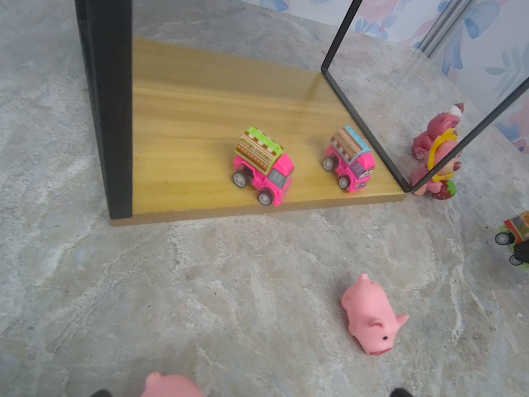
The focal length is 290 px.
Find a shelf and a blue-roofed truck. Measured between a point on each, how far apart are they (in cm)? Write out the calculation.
Shelf: pixel (202, 90), depth ≈ 27.5 cm
Blue-roofed truck: pixel (349, 160), depth ≈ 25.7 cm
Difference in the image plane ≈ 15.1 cm
Depth difference = 27.5 − 25.7 = 1.8 cm
Total distance = √(difference in the image plane² + depth difference²) = √(15.1² + 1.8²) = 15.2 cm
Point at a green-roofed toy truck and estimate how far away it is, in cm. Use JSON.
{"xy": [263, 167], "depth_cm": 21.0}
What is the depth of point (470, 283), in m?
0.28
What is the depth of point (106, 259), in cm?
17.3
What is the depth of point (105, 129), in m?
0.12
